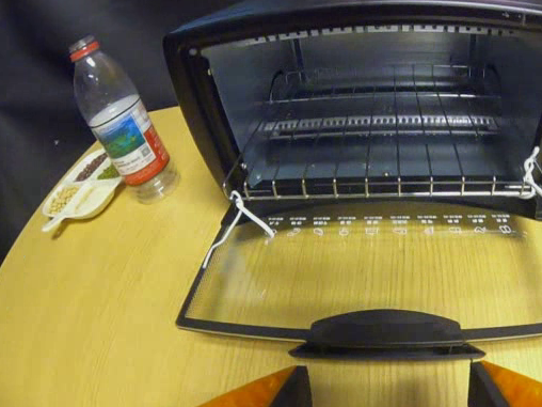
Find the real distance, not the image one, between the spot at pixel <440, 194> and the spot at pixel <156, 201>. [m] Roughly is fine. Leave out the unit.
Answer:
0.33
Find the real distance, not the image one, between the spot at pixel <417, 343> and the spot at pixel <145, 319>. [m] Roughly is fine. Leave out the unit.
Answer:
0.23
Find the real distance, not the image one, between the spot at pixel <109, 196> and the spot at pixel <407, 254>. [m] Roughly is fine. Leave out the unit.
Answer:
0.40
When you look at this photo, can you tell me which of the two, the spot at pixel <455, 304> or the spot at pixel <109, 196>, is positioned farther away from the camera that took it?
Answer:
spot at pixel <109, 196>
